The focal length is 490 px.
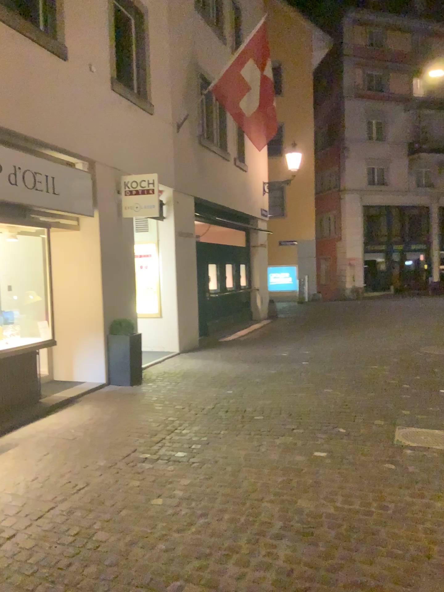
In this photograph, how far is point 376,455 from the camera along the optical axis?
390 cm

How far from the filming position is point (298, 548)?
8.88 ft

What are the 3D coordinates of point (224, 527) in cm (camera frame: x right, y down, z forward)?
(2, 144, 297)

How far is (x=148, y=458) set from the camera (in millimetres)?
4160

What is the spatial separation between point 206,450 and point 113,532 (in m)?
1.33

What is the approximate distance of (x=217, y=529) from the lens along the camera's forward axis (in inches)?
116

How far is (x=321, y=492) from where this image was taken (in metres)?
3.33

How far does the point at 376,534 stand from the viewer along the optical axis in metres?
2.79

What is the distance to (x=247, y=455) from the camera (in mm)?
4070

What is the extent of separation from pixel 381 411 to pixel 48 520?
329 cm

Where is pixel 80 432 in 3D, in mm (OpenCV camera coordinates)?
(-1379, 1407, 4836)

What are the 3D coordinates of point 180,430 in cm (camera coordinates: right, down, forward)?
(-40, 138, 482)

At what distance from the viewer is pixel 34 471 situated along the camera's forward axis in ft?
13.0

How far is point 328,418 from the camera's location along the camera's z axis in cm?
487
